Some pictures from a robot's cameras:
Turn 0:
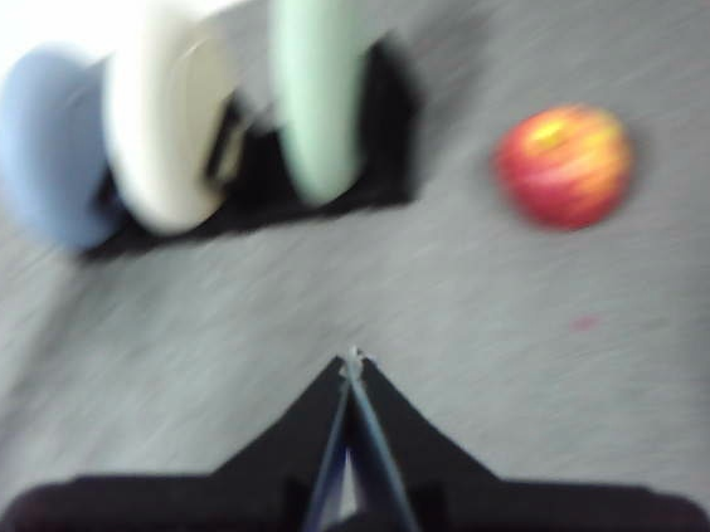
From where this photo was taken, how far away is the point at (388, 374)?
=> 0.390 m
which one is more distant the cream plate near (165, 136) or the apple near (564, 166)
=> The cream plate
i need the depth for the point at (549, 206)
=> 0.347 m
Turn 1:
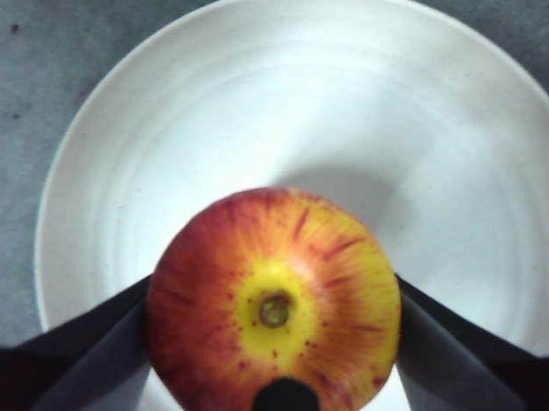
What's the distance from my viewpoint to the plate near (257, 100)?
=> 0.152 m
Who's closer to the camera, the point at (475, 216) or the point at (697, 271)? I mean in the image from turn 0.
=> The point at (697, 271)
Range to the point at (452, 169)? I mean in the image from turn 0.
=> 0.454 m
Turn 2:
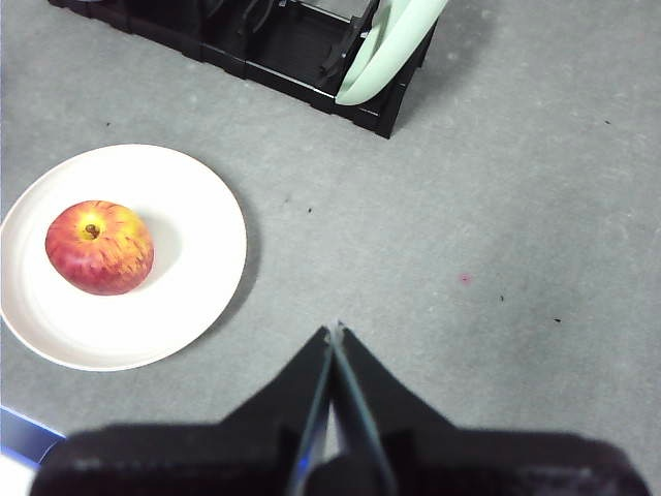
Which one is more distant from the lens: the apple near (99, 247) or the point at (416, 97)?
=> The point at (416, 97)
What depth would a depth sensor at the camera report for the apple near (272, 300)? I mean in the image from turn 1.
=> 0.089 m
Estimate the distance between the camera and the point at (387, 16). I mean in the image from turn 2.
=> 0.349 m
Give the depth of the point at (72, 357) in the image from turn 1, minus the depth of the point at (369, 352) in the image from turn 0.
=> -0.328 m
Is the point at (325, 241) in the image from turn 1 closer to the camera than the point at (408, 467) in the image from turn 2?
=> No
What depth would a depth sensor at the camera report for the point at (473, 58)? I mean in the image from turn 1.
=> 0.128 m
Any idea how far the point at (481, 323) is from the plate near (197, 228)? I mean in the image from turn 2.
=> 0.271 m
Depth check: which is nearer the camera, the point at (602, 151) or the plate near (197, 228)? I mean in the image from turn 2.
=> The plate near (197, 228)
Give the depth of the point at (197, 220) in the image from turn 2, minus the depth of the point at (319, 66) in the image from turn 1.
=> 0.285 m
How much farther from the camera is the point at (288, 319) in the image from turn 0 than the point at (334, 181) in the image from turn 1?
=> 0.301 m
